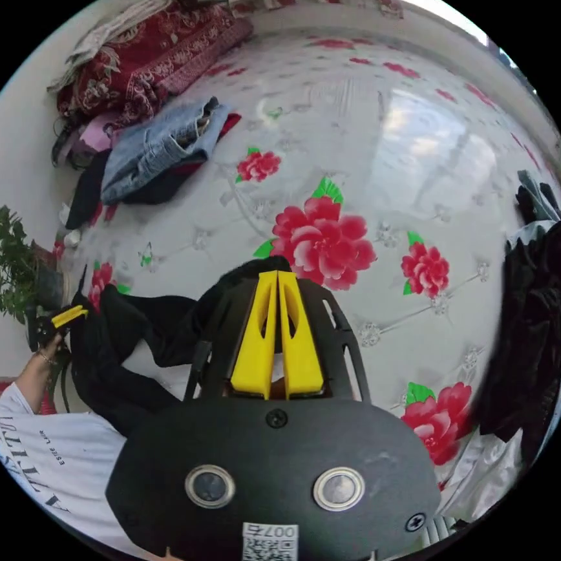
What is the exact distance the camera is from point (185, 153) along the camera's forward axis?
9.20 inches

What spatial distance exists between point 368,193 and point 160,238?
0.372 meters

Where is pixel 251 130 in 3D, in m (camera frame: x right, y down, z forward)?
(-0.056, -0.313, 0.299)

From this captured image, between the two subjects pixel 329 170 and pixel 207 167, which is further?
pixel 207 167

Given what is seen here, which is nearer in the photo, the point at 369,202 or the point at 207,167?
the point at 369,202

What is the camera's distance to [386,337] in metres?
0.204

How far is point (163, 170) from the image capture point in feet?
0.875

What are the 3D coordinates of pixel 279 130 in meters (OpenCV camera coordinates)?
(0.002, -0.294, 0.285)

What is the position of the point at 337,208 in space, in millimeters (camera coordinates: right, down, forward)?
(82, -102, 241)

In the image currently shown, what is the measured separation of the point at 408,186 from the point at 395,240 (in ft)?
0.333

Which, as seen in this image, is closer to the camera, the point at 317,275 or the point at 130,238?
the point at 317,275

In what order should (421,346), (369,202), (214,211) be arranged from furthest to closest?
(214,211), (369,202), (421,346)

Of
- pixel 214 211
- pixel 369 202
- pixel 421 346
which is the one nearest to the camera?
pixel 421 346

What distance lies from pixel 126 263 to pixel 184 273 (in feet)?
0.625

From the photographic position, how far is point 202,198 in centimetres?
29.3

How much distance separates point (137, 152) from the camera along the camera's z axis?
0.785 ft

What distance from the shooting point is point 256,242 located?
25.8 cm

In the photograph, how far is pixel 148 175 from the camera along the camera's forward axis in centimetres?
24.5

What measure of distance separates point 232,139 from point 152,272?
317 mm

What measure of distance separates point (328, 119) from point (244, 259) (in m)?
0.324

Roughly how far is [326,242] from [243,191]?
0.527 feet

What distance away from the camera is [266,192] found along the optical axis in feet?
0.877

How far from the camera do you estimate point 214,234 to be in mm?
275
